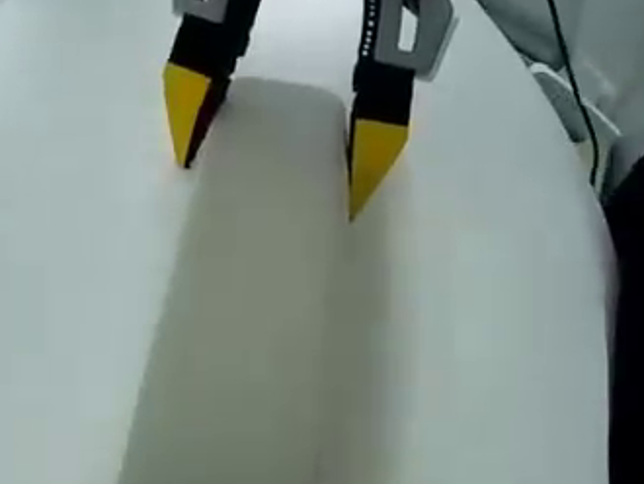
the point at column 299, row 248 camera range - 126 millimeters
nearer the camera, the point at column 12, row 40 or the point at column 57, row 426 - the point at column 57, row 426
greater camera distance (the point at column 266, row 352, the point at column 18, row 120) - the point at column 18, row 120
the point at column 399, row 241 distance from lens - 180 millimeters
